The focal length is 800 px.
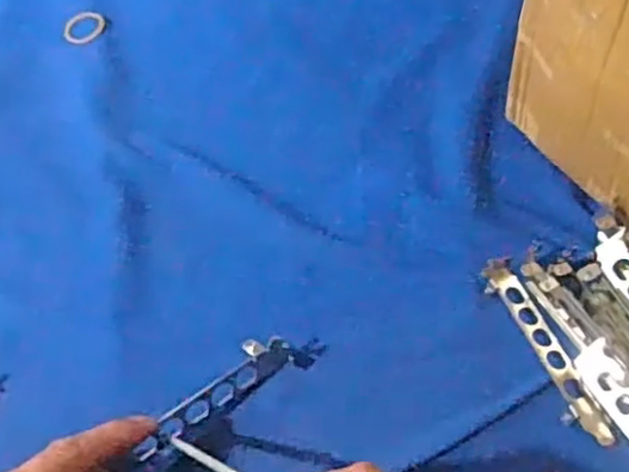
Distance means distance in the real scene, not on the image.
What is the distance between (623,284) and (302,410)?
0.646 ft

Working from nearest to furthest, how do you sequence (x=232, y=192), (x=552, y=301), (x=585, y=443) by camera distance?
(x=585, y=443), (x=552, y=301), (x=232, y=192)

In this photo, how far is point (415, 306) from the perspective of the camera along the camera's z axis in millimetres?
475

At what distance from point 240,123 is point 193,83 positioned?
0.053 metres

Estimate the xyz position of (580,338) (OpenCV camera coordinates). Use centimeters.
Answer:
(15.3, 5.9, 43.9)

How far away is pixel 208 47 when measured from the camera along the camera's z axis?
0.628 metres

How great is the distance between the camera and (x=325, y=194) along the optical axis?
53.9 cm

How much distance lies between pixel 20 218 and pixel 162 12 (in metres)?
0.204

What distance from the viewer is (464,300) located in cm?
47.0

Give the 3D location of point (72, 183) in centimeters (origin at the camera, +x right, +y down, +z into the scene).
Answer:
(-15.5, -3.6, 56.6)

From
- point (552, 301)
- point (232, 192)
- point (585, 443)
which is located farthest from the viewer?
point (232, 192)

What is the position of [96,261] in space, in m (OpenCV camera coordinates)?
(-0.130, 0.015, 0.529)

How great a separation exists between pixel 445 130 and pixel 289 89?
0.408 feet

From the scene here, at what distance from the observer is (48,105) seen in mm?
604

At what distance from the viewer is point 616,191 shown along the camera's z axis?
462 mm

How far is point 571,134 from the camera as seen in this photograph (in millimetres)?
467

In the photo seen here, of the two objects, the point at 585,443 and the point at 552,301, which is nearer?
the point at 585,443

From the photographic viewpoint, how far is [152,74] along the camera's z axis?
615 millimetres

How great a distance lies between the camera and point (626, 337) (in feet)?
1.431

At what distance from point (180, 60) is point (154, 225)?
14.8cm

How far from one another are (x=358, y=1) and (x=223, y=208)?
22.3cm
